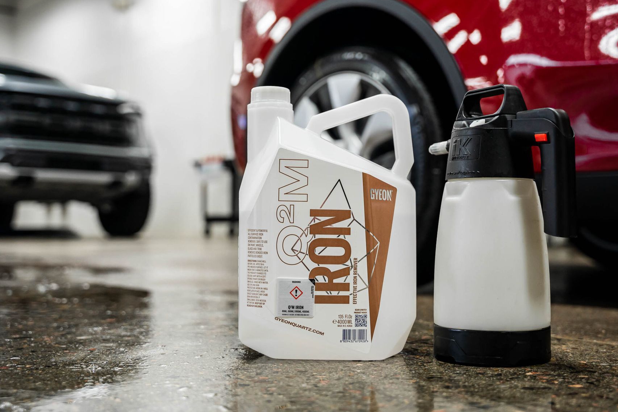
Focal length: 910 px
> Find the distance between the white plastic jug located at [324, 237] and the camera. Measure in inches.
That's 38.7 in.
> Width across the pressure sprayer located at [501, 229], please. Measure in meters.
My estimate is 0.139 m.
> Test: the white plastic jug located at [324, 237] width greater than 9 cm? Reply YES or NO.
YES
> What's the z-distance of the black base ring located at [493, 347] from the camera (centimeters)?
The camera is 95.5 cm from the black base ring located at [493, 347].
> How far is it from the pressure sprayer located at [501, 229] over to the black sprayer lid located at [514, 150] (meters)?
Best guess: 0.084 m.
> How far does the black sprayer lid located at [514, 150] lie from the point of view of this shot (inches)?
Depth: 37.6 in.
